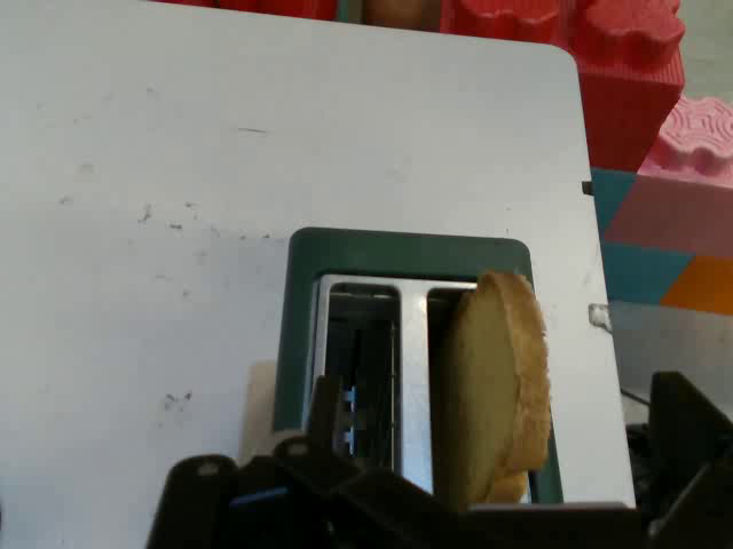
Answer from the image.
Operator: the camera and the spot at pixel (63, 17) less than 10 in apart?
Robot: nope
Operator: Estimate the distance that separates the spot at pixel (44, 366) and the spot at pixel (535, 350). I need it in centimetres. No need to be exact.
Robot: 35
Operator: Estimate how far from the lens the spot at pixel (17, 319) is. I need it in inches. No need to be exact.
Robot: 19
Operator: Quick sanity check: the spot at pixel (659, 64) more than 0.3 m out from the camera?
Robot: yep
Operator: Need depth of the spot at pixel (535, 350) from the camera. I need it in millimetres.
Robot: 265
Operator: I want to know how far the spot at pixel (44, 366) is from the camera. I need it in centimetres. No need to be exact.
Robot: 47
